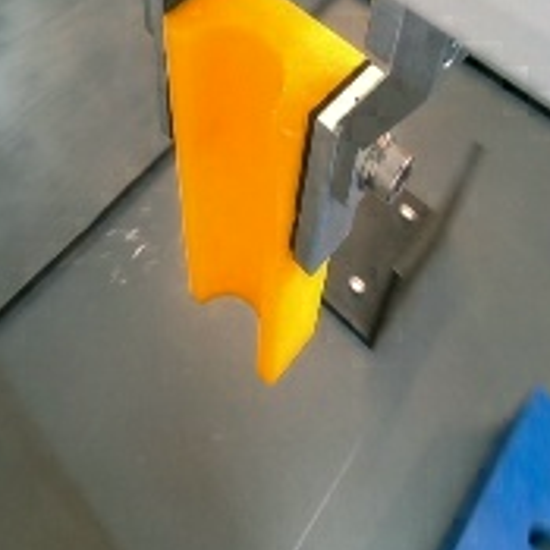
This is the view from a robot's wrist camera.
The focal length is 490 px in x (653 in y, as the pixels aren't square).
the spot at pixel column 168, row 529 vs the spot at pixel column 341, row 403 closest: the spot at pixel column 168, row 529
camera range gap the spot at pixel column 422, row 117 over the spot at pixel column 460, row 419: 5.3 in
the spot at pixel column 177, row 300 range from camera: 15.3 in
